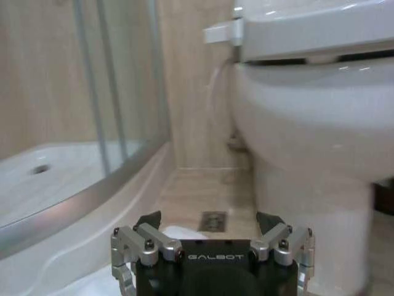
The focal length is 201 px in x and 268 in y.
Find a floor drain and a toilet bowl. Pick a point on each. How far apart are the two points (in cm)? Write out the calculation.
Floor drain: pixel (214, 220), depth ≈ 79.7 cm
Toilet bowl: pixel (308, 124), depth ≈ 33.0 cm
Difference across the image ≈ 27.3 cm
Depth difference = 79.7 - 33.0 = 46.7 cm
Total distance = √(difference across the image² + depth difference²) = √(27.3² + 46.7²) = 54.1 cm
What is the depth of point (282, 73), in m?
0.353
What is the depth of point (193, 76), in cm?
102.5
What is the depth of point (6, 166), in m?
1.091
